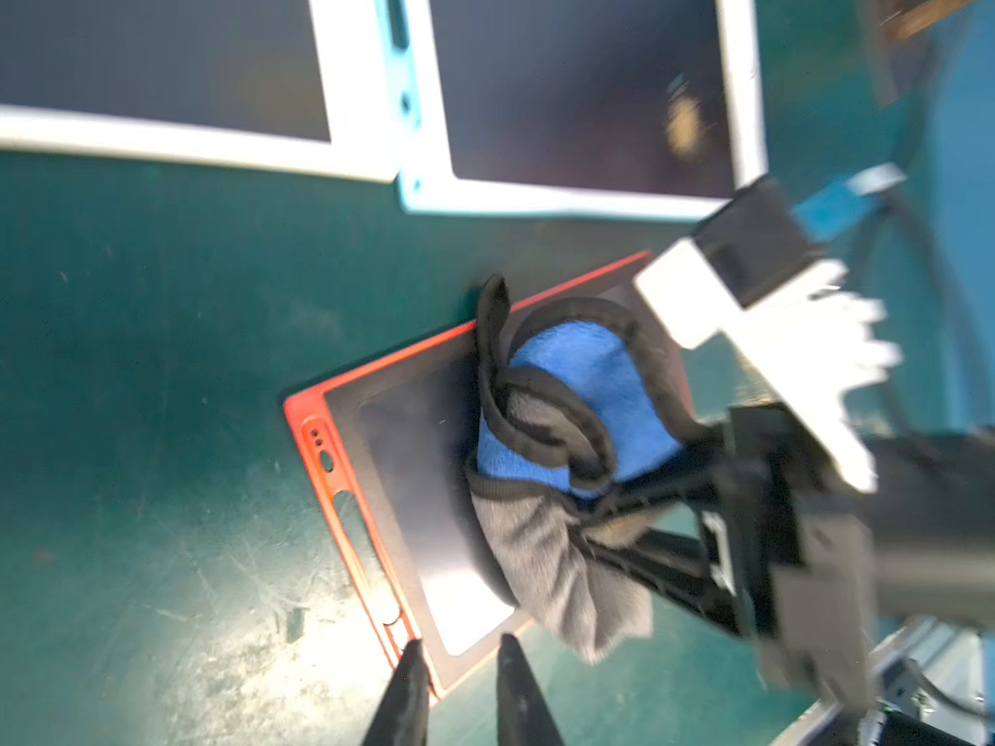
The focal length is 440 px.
**Please estimate the fingertips' distance from the tablet at (384,425). In millimeters, please. Just the number.**
100

